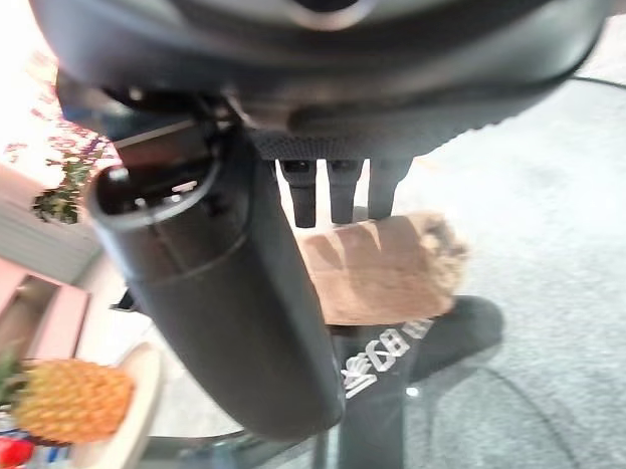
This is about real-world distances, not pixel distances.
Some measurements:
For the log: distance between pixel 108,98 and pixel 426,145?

Approx. 6.3 cm.

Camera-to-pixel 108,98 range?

Approx. 5.3 cm.

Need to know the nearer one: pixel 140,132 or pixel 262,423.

Pixel 140,132.

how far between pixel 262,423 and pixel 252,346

Approx. 3.6 cm.

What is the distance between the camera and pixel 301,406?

Approx. 9.8 cm.

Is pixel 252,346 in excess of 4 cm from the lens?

Yes.

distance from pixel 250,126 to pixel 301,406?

Approx. 8.7 cm.

